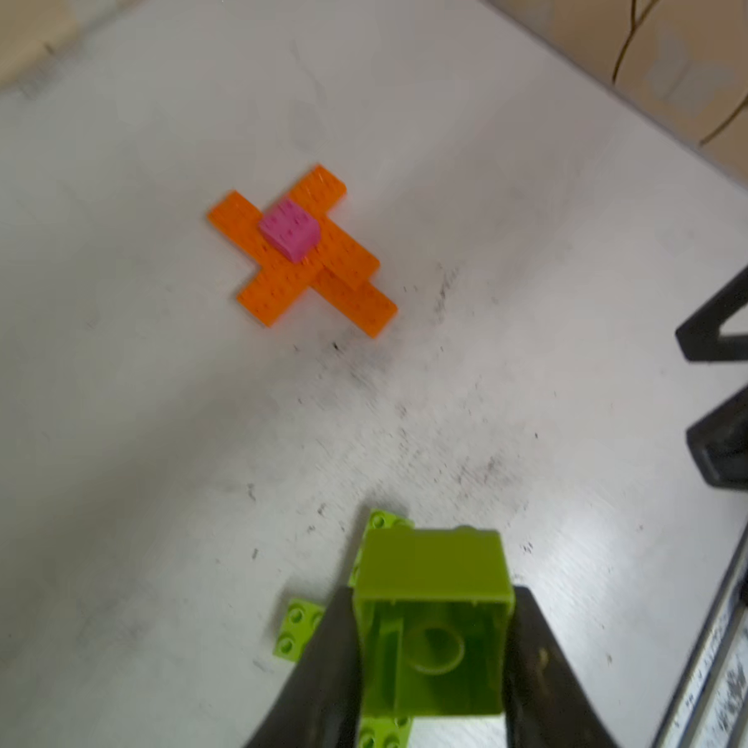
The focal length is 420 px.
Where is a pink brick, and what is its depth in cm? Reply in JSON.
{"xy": [287, 224], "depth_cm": 31.1}
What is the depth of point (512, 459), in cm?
32.3
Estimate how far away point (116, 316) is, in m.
0.318
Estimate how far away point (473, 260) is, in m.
0.366
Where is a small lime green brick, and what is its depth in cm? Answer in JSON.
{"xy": [432, 598], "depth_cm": 8.3}
